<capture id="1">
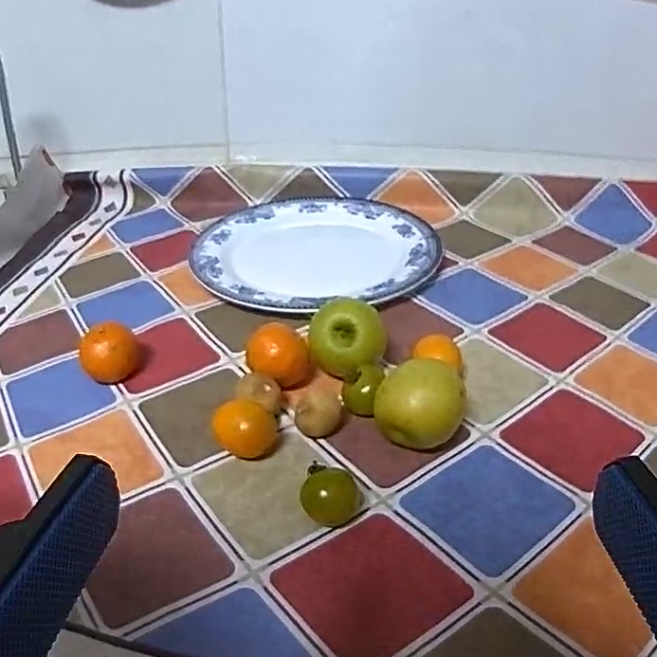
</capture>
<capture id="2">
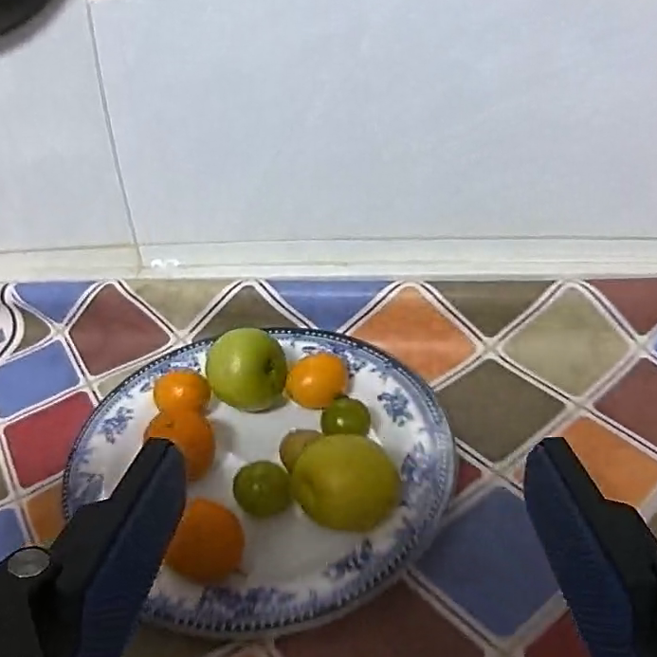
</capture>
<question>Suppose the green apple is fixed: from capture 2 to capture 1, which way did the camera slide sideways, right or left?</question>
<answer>Left</answer>
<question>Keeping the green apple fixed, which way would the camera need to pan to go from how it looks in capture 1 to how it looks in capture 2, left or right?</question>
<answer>Right</answer>
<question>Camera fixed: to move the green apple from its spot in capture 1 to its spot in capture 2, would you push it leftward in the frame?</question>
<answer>Yes</answer>
